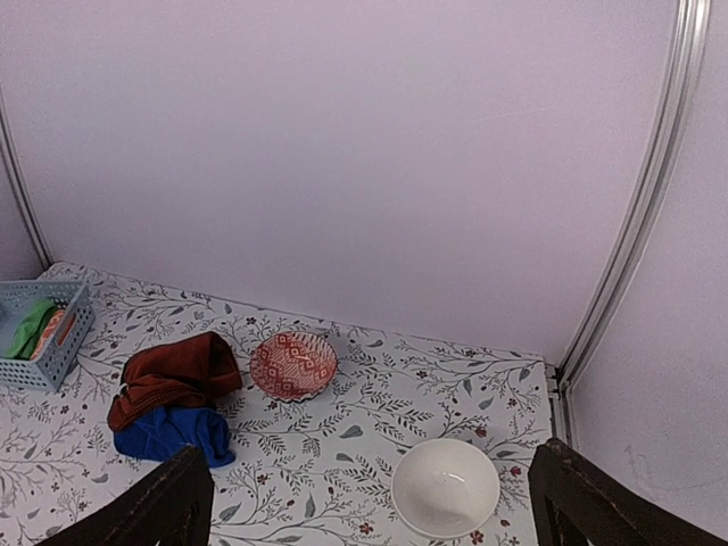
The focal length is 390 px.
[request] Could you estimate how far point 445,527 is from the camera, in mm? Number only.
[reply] 330
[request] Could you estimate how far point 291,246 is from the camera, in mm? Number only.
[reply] 579
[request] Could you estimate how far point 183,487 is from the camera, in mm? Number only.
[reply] 79
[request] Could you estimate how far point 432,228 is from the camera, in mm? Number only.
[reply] 509
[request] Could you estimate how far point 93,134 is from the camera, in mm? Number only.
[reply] 542
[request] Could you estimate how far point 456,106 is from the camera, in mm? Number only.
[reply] 413
